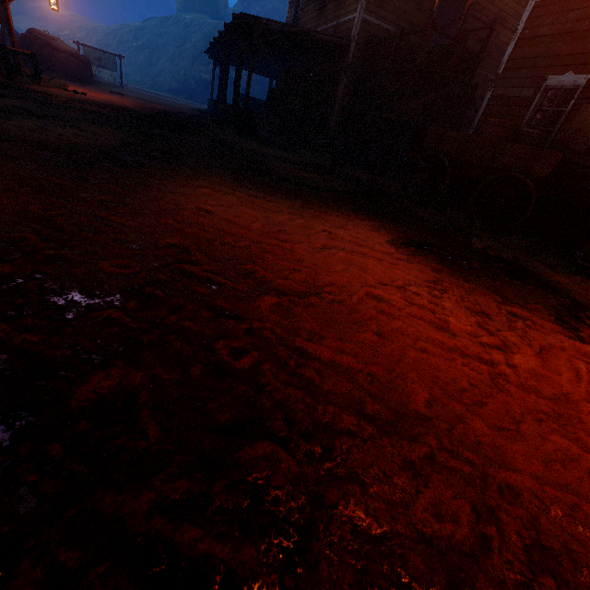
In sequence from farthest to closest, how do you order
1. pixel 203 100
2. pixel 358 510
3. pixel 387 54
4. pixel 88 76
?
pixel 203 100 > pixel 88 76 > pixel 387 54 > pixel 358 510

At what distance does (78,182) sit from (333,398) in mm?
3145

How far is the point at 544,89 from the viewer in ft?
23.9

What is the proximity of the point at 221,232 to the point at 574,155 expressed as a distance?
8553mm

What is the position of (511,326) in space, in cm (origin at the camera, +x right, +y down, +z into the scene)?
(176, 26, 240)

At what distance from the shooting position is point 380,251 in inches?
130

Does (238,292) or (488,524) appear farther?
(238,292)

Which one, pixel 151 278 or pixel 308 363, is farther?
pixel 151 278

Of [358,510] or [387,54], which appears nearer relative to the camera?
[358,510]

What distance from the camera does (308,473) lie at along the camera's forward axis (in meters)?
0.98

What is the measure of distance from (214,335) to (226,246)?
1.11 m

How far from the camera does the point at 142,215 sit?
2.57 metres

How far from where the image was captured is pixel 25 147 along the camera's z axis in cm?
348

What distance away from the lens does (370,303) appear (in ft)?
6.95

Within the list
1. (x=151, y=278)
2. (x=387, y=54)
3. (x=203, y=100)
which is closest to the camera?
(x=151, y=278)

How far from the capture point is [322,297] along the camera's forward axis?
2.08 m

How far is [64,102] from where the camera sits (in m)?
7.85

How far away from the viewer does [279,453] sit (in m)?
1.00

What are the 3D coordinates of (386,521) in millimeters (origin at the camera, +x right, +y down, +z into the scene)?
(289, 714, 930)

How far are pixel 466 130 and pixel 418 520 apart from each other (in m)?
19.2

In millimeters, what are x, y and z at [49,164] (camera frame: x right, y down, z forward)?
(-2625, -1394, 3152)

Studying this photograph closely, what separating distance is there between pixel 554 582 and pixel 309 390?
0.94 metres

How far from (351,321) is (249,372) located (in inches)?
32.4
